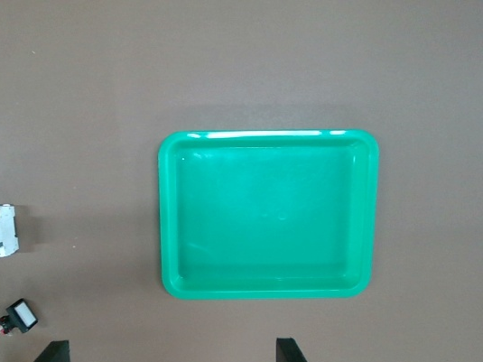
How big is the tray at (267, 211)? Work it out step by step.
Real span ≈ 33.4 cm
Edges: (160, 215), (374, 213)
Span in the image = √((374 − 160)² + (215 − 213)²) = 214 px
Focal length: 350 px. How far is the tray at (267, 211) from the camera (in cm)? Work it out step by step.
Depth = focal length × real span / span in the image = 350 × 33.4 / 214 = 54.6 cm
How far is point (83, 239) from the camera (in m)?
0.575
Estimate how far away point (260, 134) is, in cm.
52.7
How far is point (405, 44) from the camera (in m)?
0.520
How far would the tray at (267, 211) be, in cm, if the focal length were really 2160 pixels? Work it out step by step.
Depth = focal length × real span / span in the image = 2160 × 33.4 / 214 = 337.1 cm
